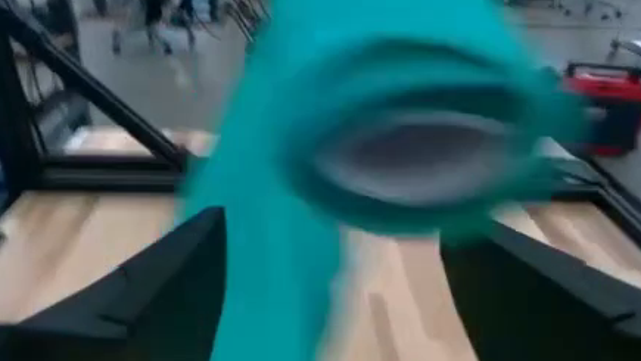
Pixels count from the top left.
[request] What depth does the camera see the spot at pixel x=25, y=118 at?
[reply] 21.3 inches.
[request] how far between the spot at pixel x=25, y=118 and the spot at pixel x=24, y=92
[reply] 1.3 inches.
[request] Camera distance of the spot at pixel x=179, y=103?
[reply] 108.9 inches.
